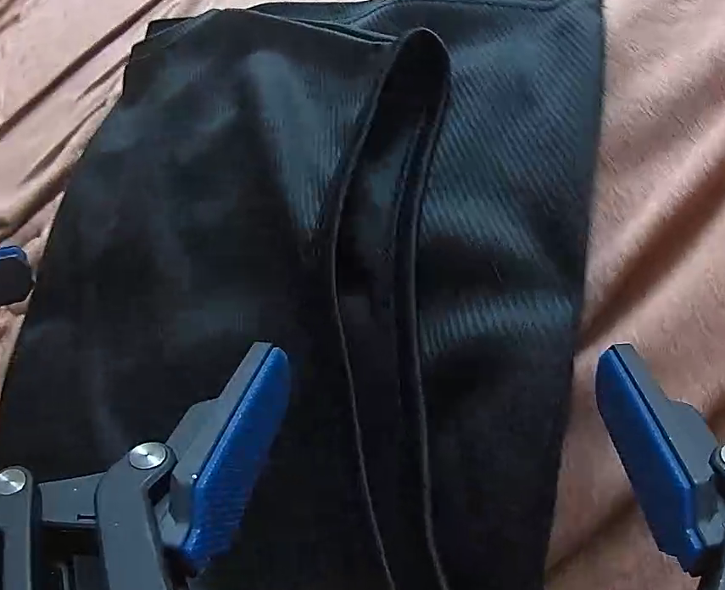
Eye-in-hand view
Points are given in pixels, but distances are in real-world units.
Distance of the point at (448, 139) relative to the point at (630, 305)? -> 7.9 cm
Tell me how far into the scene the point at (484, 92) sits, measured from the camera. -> 17.1 cm
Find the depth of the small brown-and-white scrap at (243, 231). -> no small brown-and-white scrap visible
